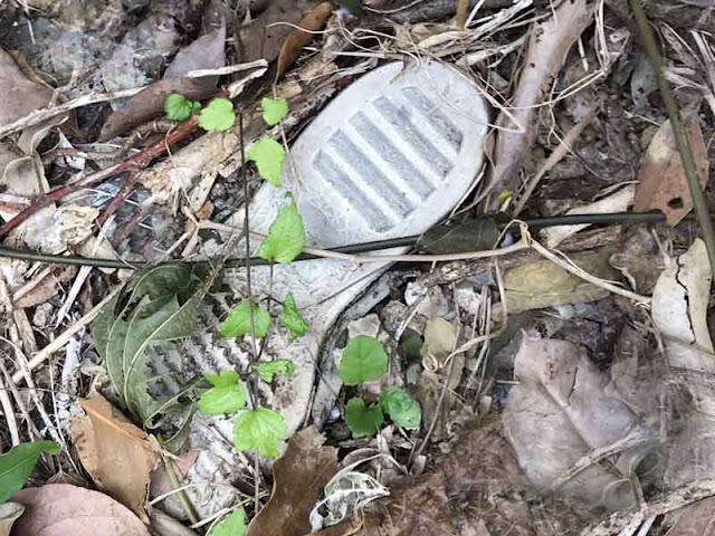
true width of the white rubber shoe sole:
7.5cm
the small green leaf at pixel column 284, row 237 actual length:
2.8cm
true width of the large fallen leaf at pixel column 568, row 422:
5.3cm
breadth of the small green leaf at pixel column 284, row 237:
1.8cm
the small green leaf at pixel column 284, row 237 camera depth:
56.7cm
